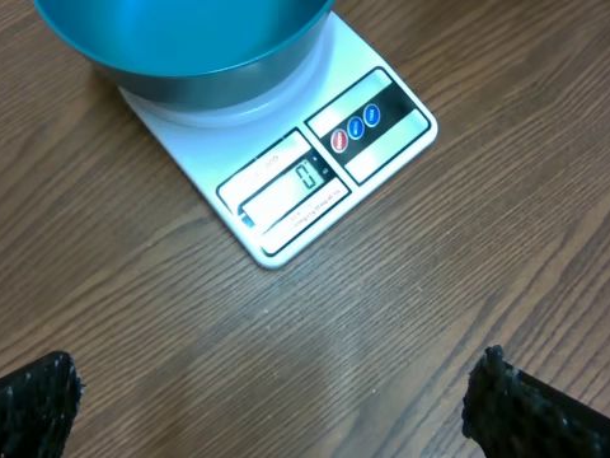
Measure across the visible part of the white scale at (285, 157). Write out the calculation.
Physical size ≈ 15.0 cm
Opposite edges: (196, 185), (368, 45)
Size in pixels = √((368 - 196)² + (185 - 45)²) = 222 px
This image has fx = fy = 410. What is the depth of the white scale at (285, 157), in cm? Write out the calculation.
Distance from the camera = focal length · physical size / size in pixels = 410 · 15.0 / 222 = 27.7 cm
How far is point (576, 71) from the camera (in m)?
0.299
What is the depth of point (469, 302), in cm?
25.8
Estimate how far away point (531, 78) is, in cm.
29.8
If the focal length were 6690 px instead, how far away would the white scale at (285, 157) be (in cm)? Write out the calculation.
Distance from the camera = focal length · physical size / size in pixels = 6690 · 15.0 / 222 = 452.0 cm
